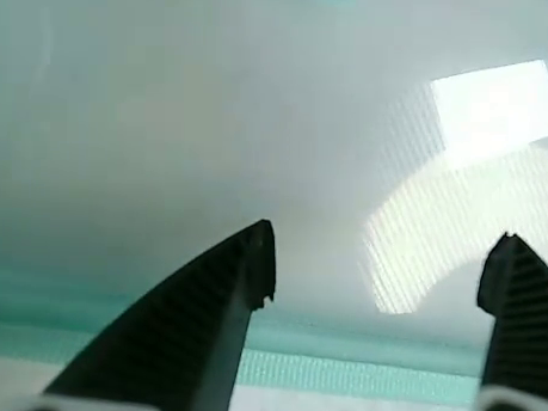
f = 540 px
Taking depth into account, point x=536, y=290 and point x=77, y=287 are 105 millimetres apart.
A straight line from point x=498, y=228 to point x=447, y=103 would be 44 millimetres long.
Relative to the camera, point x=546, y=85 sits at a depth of 177 millimetres.
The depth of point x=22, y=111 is 135 millimetres.
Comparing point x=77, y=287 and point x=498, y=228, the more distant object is point x=498, y=228.
